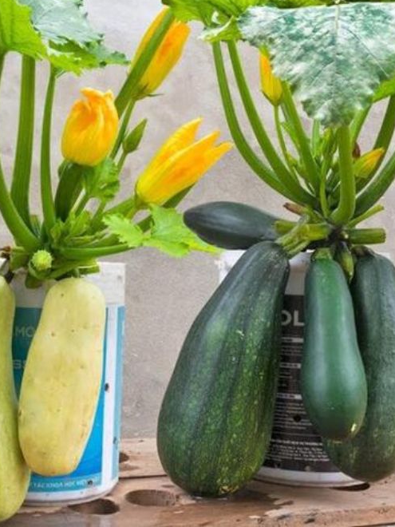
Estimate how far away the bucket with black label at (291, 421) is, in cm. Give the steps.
Endpoints: (242, 251), (288, 483)
True size ≈ 21.2 cm
Size in the image = √((288 − 242)² + (483 − 251)²) = 237 px
Focal length ≈ 870 px
Depth = focal length × true size ÷ size in the image = 870 × 21.2 ÷ 237 = 77.8 cm
